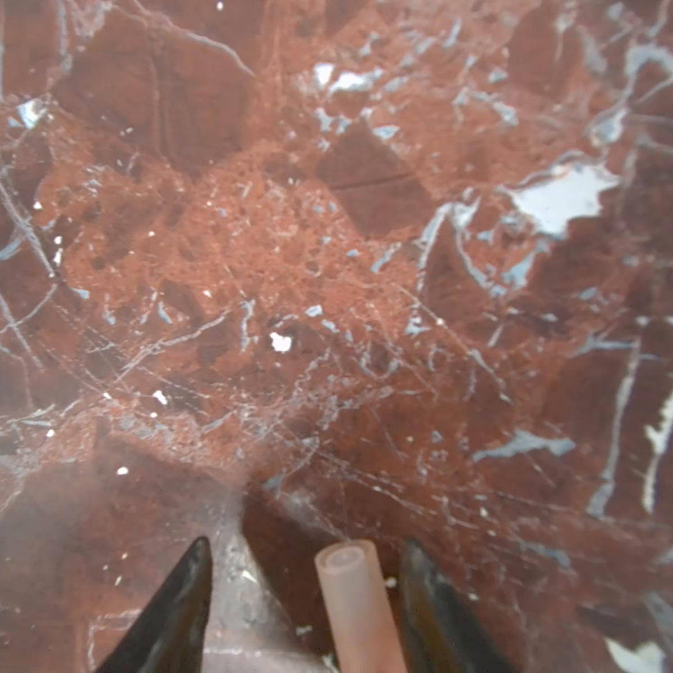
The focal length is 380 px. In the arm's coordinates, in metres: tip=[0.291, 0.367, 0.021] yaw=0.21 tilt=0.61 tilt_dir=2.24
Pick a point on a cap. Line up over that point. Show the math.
Cap: at (354, 606)
Going straight down, the gripper lands at: (307, 538)
Offset right in the picture ~ 0.014 m
Offset up in the picture ~ -0.009 m
Picture right, in the arm's axes = (cos(yaw), sin(yaw)) = (cos(0.21), sin(0.21)) = (0.978, 0.208)
Picture up, in the arm's axes = (-sin(yaw), cos(yaw)) = (-0.208, 0.978)
Move = offset right * picture right + offset up * picture up = 0.014 * (0.978, 0.208) + (-0.009) * (-0.208, 0.978) = (0.016, -0.006) m
Goal = tip + move = (0.291, 0.367) + (0.016, -0.006) = (0.307, 0.361) m
Length of the move = sqrt(0.016**2 + (-0.006)**2) = 0.017 m
Lined up before moving (within 0.02 m)? 0.017 < 0.02, so yes
